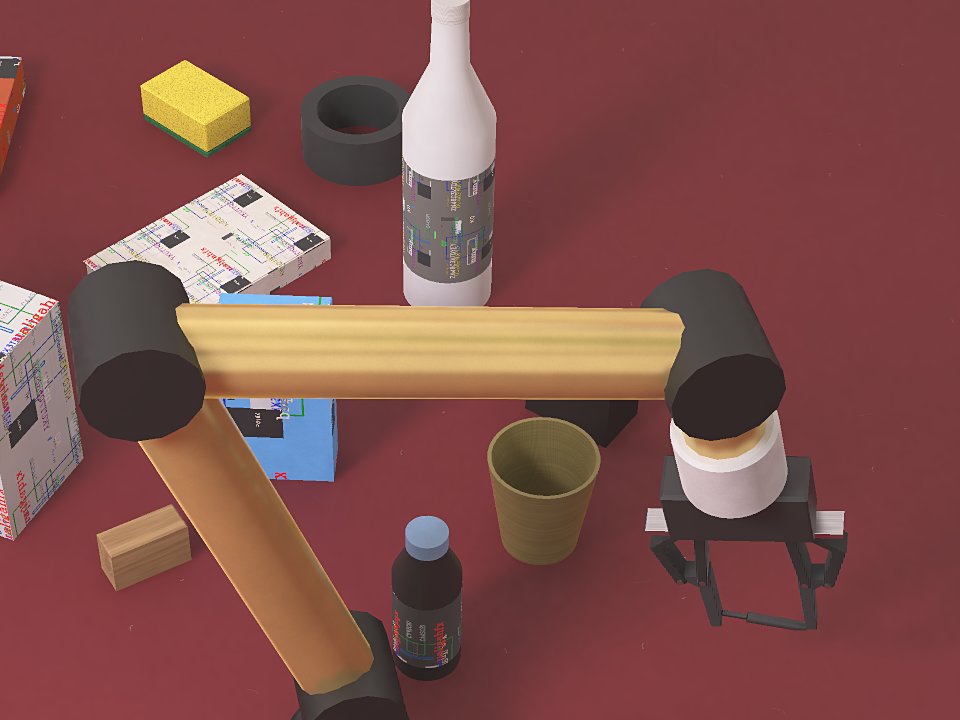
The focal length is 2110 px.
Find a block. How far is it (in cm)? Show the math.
Position in the image: (144, 547)
Opposite edges: (133, 520), (156, 574)
Span in pixels = sqrt((156 - 133)^2 + (574 - 520)^2) = 59 px
Actual span ≈ 4.6 cm
Distance from the camera = focal length * actual span / span in pixels = 2110 * 4.6 / 59 = 164.5 cm
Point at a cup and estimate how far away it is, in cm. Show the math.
Position in the image: (542, 471)
Opposite edges: (514, 557), (555, 418)
Span in pixels = sqrt((555 - 514)^2 + (557 - 418)^2) = 145 px
Actual span ≈ 11.0 cm
Distance from the camera = focal length * actual span / span in pixels = 2110 * 11.0 / 145 = 160.1 cm
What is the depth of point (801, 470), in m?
1.309
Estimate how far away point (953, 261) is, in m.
1.866
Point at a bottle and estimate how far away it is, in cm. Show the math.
Position in the image: (426, 602)
Opposite edges: (392, 598), (461, 598)
Span in pixels = 461 - 392 = 69 px
Actual span ≈ 4.8 cm
Distance from the camera = focal length * actual span / span in pixels = 2110 * 4.8 / 69 = 146.8 cm
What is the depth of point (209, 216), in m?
1.853
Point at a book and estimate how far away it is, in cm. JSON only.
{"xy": [226, 244], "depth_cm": 182.6}
